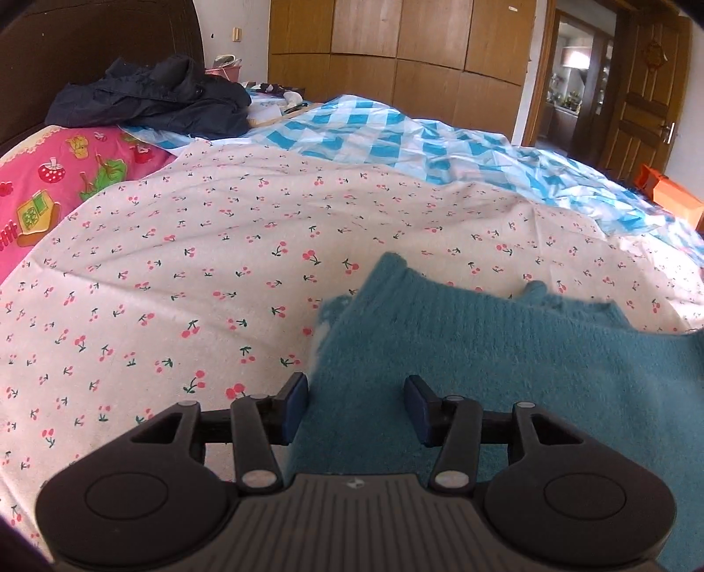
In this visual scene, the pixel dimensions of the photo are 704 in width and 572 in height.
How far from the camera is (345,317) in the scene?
182 mm

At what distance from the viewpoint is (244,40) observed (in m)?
1.343

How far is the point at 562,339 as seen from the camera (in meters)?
0.197

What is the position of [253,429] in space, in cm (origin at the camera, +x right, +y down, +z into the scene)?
(-2.7, 3.3, 8.0)

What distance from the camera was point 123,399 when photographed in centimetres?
16.4

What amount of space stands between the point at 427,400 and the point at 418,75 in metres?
2.141

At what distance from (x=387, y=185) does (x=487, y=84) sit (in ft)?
6.048

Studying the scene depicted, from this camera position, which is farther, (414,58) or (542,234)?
(414,58)

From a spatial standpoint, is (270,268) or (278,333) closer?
(278,333)

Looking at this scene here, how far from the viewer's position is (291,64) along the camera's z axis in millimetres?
1694

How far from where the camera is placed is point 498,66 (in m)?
1.490

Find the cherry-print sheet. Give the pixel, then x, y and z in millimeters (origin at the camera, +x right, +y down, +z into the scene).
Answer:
(176, 264), at (-160, -37, 263)

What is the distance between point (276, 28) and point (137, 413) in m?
2.340

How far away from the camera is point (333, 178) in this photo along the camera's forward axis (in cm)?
43.8

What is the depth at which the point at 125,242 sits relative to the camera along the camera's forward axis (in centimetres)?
28.3

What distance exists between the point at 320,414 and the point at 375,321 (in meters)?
0.064

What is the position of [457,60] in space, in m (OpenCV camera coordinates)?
(0.630, -1.501, 1.519)

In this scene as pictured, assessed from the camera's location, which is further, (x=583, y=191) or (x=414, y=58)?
(x=414, y=58)
